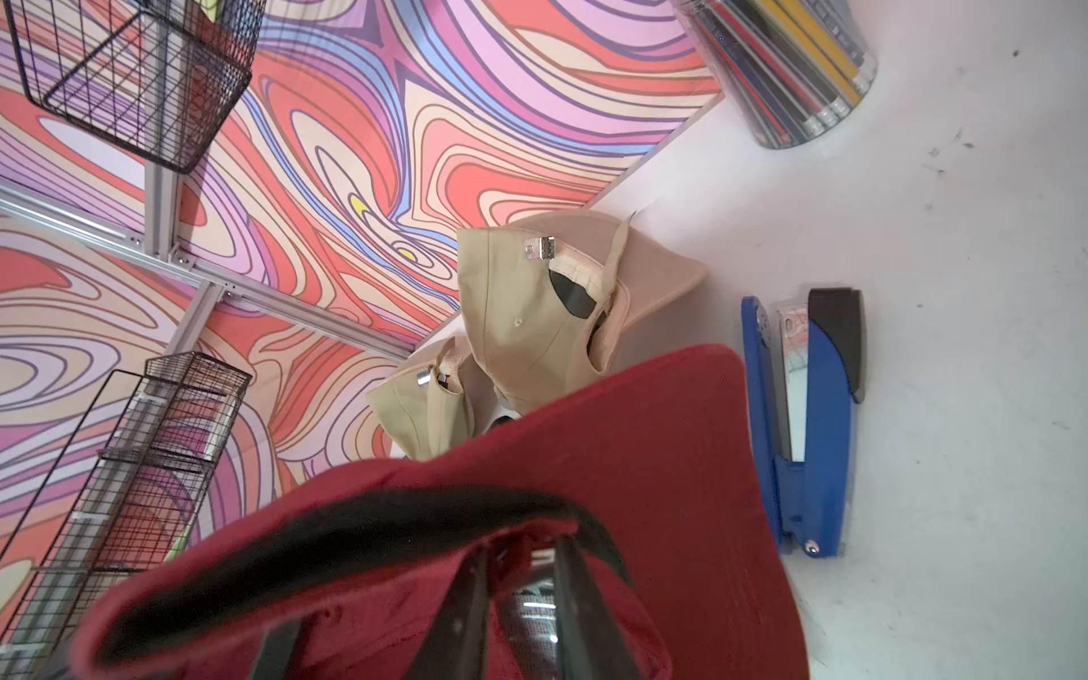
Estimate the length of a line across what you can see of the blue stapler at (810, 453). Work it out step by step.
True span: about 14.0 cm
Edges: (802, 306), (817, 557)
Span in the image = sqrt((817 - 802)^2 + (557 - 306)^2) = 251 px
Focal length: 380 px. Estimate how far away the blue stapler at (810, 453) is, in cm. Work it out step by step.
Distance = focal length * true span / span in the image = 380 * 14.0 / 251 = 21.2 cm
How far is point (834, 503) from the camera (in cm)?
20.3
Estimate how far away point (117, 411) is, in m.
0.554
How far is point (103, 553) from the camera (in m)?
0.482
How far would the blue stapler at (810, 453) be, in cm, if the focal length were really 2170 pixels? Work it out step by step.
Distance = focal length * true span / span in the image = 2170 * 14.0 / 251 = 121.0 cm
